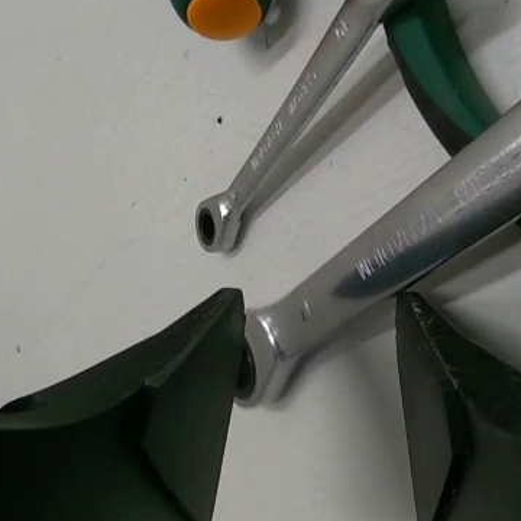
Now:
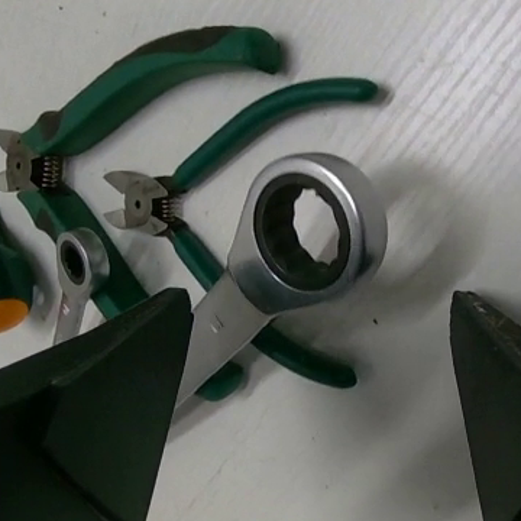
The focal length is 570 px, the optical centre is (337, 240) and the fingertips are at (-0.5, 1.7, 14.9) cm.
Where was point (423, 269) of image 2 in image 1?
out of view
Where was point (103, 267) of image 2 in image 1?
out of view
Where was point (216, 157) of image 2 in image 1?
out of view
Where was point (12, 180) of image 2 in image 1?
out of view
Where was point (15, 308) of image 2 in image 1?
[246, 10]
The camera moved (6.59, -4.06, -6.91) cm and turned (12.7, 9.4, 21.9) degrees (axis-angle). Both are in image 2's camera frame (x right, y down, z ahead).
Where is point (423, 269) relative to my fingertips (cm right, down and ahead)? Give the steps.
Same point in image 1: out of view, so can't triangulate
Depth by eye ≈ 15.7 cm
Right of the camera = (x - centre x) × depth / focal length = (423 - 337) × 15.7 / 570 = 2.4 cm
Down from the camera = (y - centre y) × depth / focal length = (269 - 240) × 15.7 / 570 = 0.8 cm
Offset = (right, down, depth) - fingertips = (2.4, 0.8, 15.7) - (-0.5, 1.7, 14.9) = (2.9, -0.9, 0.8) cm
Between the fingers? maybe
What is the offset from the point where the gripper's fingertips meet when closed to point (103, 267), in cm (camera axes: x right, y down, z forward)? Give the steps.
Same point in image 1: out of view, so can't triangulate
Depth by eye ≈ 19.6 cm
Right of the camera = (x - centre x) × depth / focal length = (103 - 337) × 19.6 / 570 = -8.0 cm
Down from the camera = (y - centre y) × depth / focal length = (267 - 240) × 19.6 / 570 = 0.9 cm
Offset = (right, down, depth) - fingertips = (-8.0, 0.9, 19.6) - (-0.5, 1.7, 14.9) = (-7.5, -0.8, 4.7) cm
Between the fingers? no
